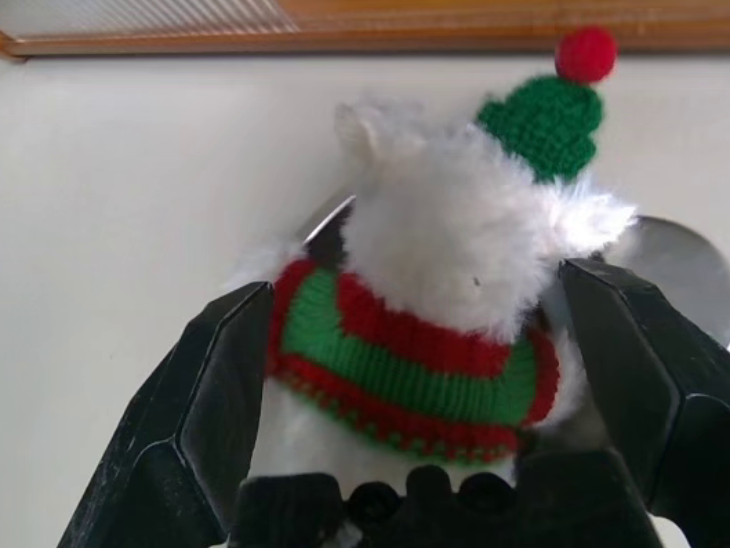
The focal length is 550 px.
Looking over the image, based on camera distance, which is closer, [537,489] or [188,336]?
[537,489]

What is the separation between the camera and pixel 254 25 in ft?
0.855

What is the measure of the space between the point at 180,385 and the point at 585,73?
0.345ft

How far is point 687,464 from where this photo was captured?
7.1cm

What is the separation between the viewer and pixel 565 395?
0.122 m

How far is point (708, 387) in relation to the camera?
68mm

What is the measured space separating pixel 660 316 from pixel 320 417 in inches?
2.77

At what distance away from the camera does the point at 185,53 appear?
0.290 meters

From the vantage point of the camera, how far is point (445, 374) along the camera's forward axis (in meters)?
0.112

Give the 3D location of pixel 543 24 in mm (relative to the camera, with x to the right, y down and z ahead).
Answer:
(66, -92, 198)

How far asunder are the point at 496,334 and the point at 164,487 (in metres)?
0.071

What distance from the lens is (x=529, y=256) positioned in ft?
0.371

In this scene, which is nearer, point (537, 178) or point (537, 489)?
point (537, 489)

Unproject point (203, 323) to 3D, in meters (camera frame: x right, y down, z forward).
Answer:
(-0.026, 0.008, 0.087)

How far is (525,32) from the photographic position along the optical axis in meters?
0.201

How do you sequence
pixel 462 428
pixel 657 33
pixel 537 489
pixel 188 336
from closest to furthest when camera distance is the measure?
pixel 537 489 < pixel 188 336 < pixel 462 428 < pixel 657 33

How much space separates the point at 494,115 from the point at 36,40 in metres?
0.367

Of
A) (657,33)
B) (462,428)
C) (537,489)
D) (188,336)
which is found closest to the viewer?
(537,489)

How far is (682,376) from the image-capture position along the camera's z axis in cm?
7.0

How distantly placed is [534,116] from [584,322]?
0.046 meters

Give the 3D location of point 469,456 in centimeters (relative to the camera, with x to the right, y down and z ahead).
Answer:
(2.0, 3.5, 10.7)

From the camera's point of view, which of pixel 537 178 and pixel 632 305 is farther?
pixel 537 178
